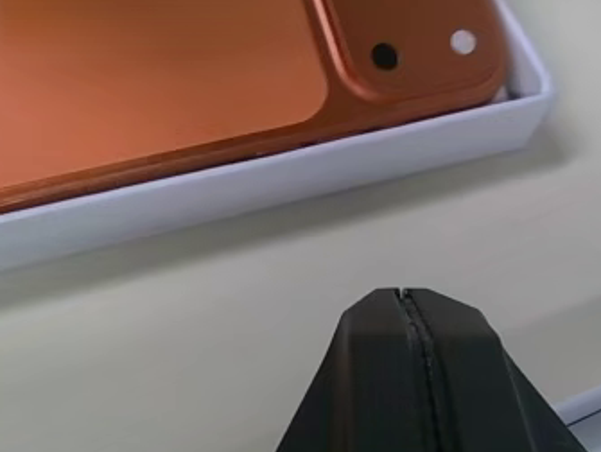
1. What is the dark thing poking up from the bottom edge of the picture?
It looks like the black tip of the robot's gripper, with its fingers together.
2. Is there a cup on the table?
No, there is no cup in view.
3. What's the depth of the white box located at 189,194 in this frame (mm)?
177
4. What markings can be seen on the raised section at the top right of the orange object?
There are two small round spots, one black and one whitish.
